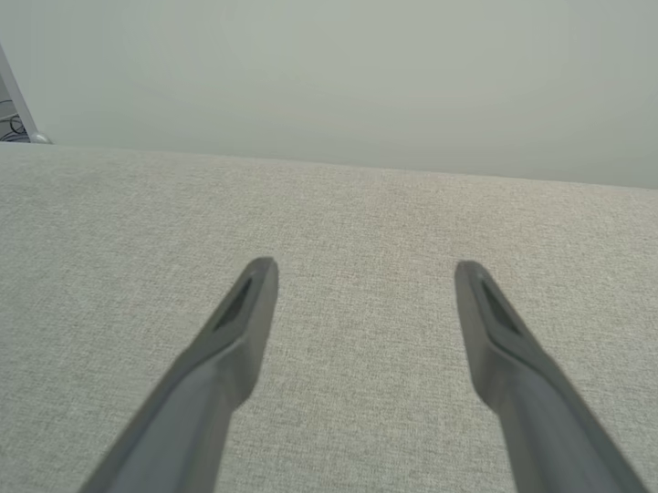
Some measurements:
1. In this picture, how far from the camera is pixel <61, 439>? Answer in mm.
229
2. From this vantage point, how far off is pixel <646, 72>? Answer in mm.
519
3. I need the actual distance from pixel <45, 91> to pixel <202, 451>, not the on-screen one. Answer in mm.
878
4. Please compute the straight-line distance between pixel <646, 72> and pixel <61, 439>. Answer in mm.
677
